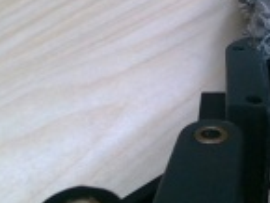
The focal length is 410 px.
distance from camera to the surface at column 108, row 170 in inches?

6.4 inches

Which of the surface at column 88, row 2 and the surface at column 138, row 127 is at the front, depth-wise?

The surface at column 138, row 127

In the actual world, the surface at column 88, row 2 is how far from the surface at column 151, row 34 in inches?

1.5 inches

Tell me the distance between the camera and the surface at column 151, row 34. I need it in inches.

7.4 inches

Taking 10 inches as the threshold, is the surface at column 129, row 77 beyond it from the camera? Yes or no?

No

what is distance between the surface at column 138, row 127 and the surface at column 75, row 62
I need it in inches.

1.7 inches

